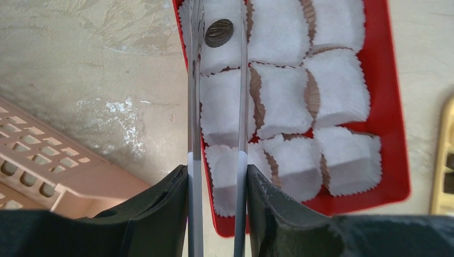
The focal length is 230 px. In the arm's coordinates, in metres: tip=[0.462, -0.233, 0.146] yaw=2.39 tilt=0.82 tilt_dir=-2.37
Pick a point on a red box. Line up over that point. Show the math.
Red box: at (383, 124)
Going straight down, the gripper lands at: (217, 152)
Offset right in the image ≈ 0.179 m
Offset up in the image ≈ 0.031 m
Image right, in the arm's axes = (cos(yaw), sin(yaw)) = (cos(2.39), sin(2.39)) = (-0.731, 0.683)
Image up, in the arm's axes = (-sin(yaw), cos(yaw)) = (-0.683, -0.731)
Move = offset right × image right + offset up × image up = 0.179 × (-0.731, 0.683) + 0.031 × (-0.683, -0.731) = (-0.152, 0.100) m
Target = tip + move = (0.462, -0.233) + (-0.152, 0.100) = (0.310, -0.133) m
Length of the move = √((-0.152)² + 0.100²) = 0.182 m
Lined up already (within 0.02 m)? 0.182 ≥ 0.02, so no
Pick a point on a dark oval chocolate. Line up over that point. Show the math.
Dark oval chocolate: at (219, 31)
Going straight down, the gripper lands at: (217, 152)
Offset right in the image ≈ 0.002 m
Offset up in the image ≈ 0.131 m
Image right, in the arm's axes = (cos(yaw), sin(yaw)) = (cos(2.39), sin(2.39)) = (-0.731, 0.683)
Image up, in the arm's axes = (-sin(yaw), cos(yaw)) = (-0.683, -0.731)
Move = offset right × image right + offset up × image up = 0.002 × (-0.731, 0.683) + 0.131 × (-0.683, -0.731) = (-0.091, -0.094) m
Target = tip + move = (0.462, -0.233) + (-0.091, -0.094) = (0.371, -0.327) m
Length of the move = √((-0.091)² + (-0.094)²) = 0.131 m
Lined up already (within 0.02 m)? 0.131 ≥ 0.02, so no
